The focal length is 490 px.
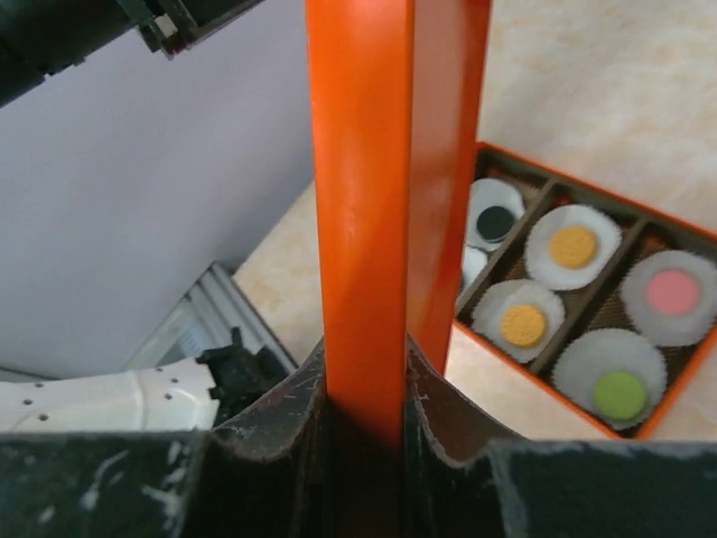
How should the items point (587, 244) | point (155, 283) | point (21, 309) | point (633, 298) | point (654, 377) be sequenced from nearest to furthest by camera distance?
point (654, 377) < point (633, 298) < point (587, 244) < point (21, 309) < point (155, 283)

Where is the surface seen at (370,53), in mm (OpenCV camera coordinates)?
(2, -31, 70)

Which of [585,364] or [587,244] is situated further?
[587,244]

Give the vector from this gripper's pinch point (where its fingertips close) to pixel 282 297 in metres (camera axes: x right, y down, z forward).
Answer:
(-0.114, 0.021, 0.570)

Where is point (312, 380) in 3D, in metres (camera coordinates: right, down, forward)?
(-0.009, 0.023, 0.101)

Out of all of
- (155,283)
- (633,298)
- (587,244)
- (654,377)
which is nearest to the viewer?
(654,377)

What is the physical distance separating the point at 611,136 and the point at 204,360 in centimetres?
52.6

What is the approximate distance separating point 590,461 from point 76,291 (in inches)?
31.52

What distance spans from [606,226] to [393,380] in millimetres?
491

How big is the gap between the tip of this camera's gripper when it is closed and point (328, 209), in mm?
75

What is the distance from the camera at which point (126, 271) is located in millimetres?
740

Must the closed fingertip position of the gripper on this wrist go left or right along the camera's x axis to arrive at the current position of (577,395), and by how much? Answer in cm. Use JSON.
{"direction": "right", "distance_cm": 21.3}

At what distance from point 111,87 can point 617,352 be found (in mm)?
637

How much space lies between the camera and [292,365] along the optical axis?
650mm

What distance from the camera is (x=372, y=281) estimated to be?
8.5cm

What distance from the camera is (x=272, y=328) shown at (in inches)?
27.74

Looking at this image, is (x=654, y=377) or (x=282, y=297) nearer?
(x=654, y=377)

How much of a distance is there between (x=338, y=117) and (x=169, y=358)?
0.79m

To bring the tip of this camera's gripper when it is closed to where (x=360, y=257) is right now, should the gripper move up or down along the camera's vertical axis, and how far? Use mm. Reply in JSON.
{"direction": "up", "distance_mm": 23}

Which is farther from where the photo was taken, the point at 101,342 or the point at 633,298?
the point at 101,342

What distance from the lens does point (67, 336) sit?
74.6 centimetres

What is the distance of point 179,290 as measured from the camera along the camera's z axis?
0.81m

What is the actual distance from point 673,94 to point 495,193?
0.745ft

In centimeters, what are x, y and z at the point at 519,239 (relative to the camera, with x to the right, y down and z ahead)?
(18.2, -3.3, 53.8)

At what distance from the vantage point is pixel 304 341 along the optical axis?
667 mm

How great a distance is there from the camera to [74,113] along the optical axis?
1.917ft

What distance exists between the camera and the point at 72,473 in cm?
3.3
